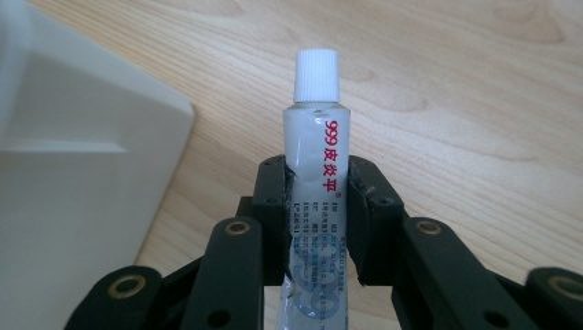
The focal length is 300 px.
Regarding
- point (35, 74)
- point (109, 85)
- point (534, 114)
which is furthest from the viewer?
point (534, 114)

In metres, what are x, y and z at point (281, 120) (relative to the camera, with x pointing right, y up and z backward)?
(-0.005, 0.025, -0.168)

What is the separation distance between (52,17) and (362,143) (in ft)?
0.645

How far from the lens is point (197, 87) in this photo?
0.561 feet

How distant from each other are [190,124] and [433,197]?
138 millimetres

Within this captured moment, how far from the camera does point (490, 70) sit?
16.0cm

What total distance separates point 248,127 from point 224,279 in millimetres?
123

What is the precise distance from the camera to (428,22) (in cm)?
16.2

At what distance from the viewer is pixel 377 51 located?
0.164 metres

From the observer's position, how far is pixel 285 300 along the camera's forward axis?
0.318ft

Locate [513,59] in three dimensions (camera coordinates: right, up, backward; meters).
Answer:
(0.119, 0.056, -0.159)

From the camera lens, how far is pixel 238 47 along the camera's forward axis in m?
0.169

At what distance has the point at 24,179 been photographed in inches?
2.96

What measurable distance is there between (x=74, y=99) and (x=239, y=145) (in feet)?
0.314

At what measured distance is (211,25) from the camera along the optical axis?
17.0cm

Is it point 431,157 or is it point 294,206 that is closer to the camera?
point 294,206

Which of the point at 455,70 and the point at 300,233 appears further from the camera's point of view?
the point at 455,70

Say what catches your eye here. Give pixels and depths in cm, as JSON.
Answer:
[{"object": "ointment tube", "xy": [316, 171], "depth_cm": 9.0}]
